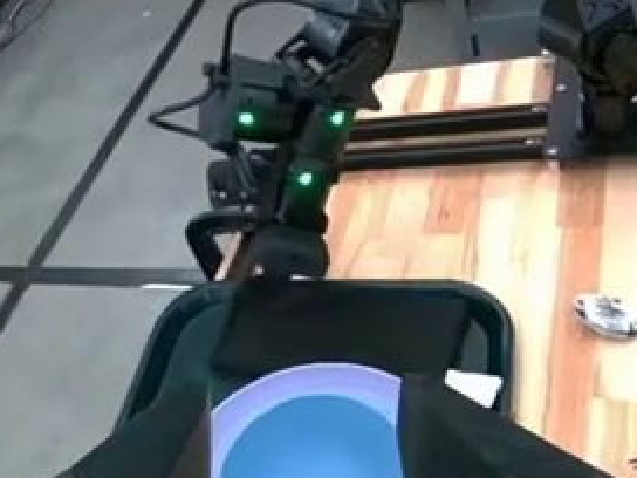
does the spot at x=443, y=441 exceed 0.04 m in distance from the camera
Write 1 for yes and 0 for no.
1
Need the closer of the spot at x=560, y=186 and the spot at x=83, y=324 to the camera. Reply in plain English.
It's the spot at x=560, y=186.
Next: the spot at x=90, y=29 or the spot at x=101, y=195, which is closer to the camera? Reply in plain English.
The nearer one is the spot at x=101, y=195.
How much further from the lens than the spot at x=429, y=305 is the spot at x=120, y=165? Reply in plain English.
The spot at x=120, y=165 sits 1.85 m further back.
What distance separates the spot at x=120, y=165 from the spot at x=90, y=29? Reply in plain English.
~1.15 m
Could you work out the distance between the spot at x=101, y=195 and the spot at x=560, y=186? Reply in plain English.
It comes to 1.93 m.
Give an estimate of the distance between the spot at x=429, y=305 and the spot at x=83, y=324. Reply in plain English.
roughly 1.57 m
